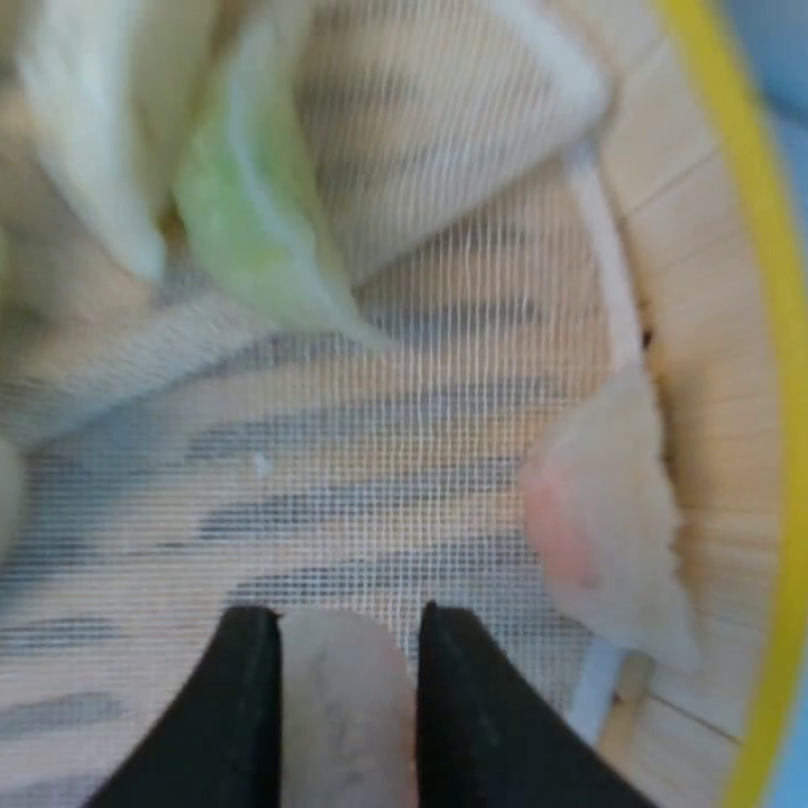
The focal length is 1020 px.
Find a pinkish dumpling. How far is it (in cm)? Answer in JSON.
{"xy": [603, 520], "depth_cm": 16.4}
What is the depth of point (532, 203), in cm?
17.5
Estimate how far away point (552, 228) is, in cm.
17.5
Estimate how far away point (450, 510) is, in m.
0.173
